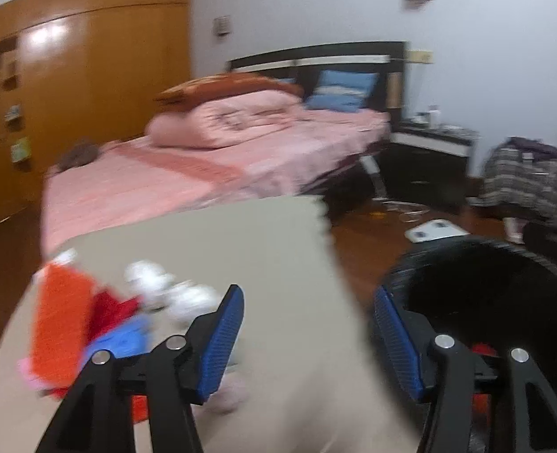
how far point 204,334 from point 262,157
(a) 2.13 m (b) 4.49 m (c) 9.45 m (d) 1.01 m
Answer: d
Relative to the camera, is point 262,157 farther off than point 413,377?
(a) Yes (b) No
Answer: a
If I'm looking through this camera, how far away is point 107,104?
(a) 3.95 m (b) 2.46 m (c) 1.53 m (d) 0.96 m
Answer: b
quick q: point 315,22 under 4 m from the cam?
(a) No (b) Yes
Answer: b
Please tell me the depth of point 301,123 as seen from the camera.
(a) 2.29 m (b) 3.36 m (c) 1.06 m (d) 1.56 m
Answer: d
